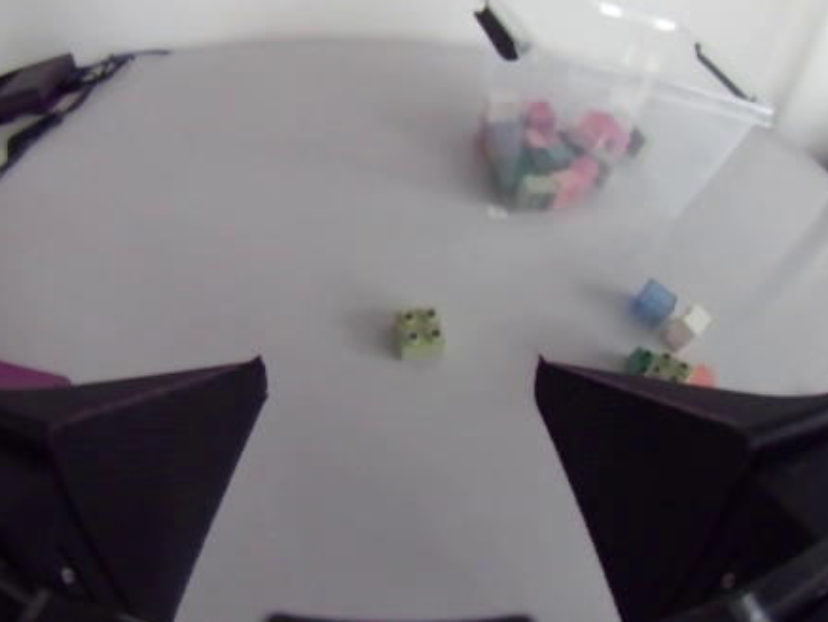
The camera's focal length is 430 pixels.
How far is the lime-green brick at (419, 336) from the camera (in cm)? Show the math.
Real size ≈ 3.4 cm
Opposite edges: (416, 310), (422, 357)
Size in pixels = sqrt((422 - 416)^2 + (357 - 310)^2) = 47 px
Distance = focal length * real size / size in pixels = 430 * 3.4 / 47 = 31.1 cm
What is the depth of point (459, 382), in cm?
29.9
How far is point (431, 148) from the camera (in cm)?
45.9
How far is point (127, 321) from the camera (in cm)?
30.6
